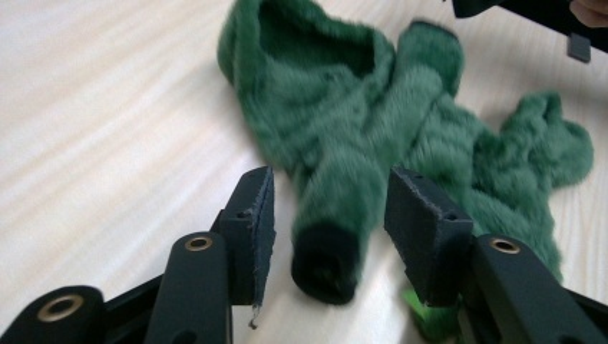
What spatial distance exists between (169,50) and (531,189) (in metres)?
0.261

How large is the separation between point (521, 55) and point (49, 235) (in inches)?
15.84

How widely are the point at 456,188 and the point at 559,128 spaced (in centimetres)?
10.8

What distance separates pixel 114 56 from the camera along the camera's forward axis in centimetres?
22.4

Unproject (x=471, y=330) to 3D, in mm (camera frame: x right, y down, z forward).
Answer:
(35, 33, 64)

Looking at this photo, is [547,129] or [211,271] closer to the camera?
[211,271]

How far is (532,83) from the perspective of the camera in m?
0.283

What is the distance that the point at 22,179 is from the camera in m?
0.167

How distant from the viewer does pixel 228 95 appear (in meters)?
0.220

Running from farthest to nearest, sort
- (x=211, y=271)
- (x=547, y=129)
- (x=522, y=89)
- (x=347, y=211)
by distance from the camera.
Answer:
(x=522, y=89), (x=547, y=129), (x=347, y=211), (x=211, y=271)

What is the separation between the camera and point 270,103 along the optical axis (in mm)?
206

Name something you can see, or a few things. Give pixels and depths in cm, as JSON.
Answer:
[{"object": "dark sleeve cuff", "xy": [323, 261], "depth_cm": 13.9}]

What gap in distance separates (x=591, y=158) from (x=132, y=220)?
11.70 inches

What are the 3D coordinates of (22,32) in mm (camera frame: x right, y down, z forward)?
(-204, -101, 224)

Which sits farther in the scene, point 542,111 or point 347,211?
point 542,111

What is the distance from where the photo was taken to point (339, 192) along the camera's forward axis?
146 mm

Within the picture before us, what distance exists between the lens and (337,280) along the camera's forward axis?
0.141 metres

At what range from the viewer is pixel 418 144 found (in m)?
0.172
